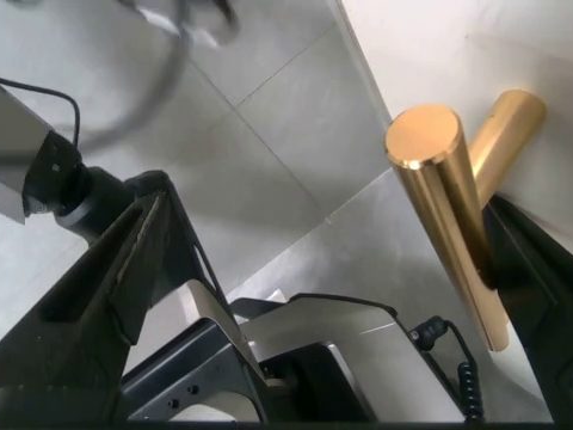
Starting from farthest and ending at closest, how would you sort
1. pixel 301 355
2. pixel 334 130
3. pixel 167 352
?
pixel 334 130 > pixel 301 355 > pixel 167 352

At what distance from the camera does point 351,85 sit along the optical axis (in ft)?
2.357

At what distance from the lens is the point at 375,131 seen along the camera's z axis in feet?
2.660

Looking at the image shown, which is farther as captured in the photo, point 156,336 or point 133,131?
point 133,131

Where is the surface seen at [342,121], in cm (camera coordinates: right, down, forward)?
(11.0, -18.6, 77.0)

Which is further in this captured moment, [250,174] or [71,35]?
[250,174]

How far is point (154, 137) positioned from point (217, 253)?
0.333 meters

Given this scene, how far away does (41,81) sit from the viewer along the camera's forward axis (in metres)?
0.555

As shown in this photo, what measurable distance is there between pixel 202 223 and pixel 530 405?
662mm

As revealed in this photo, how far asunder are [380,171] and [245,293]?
0.452 metres

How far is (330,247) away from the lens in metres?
0.908

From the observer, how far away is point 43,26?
1.661ft

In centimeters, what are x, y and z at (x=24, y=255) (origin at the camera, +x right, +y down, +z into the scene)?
(-47.0, 7.2, 69.9)

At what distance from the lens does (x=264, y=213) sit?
2.903ft

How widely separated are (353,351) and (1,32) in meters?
0.620

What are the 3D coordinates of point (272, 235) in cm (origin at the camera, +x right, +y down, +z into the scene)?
(-3.3, 5.0, 94.1)

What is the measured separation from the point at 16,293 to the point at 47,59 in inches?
17.76

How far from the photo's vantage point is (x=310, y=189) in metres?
0.880

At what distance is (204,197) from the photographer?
800mm

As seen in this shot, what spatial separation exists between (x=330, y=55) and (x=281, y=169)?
248 millimetres

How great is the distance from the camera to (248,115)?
2.306 ft

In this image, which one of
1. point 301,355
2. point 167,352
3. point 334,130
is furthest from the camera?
point 334,130

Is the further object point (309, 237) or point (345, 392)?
point (309, 237)
